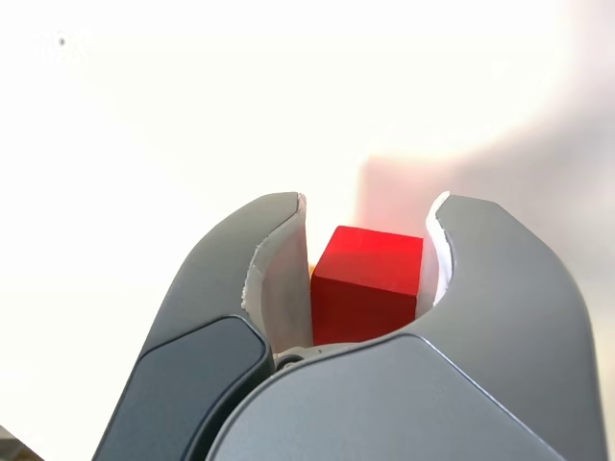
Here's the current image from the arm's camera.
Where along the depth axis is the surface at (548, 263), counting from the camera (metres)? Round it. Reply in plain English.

0.07 m from the camera.

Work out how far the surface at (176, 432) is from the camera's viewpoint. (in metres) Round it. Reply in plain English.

It's roughly 0.06 m from the lens.

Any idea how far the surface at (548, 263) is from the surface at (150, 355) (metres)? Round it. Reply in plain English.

It's about 0.08 m.

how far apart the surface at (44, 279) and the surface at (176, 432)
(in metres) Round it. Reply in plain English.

roughly 0.33 m

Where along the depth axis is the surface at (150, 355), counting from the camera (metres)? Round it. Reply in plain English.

Roughly 0.07 m.

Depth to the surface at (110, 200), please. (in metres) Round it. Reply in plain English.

The surface at (110, 200) sits about 0.25 m away.

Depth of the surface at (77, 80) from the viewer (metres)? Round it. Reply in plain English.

It's roughly 0.22 m from the lens.

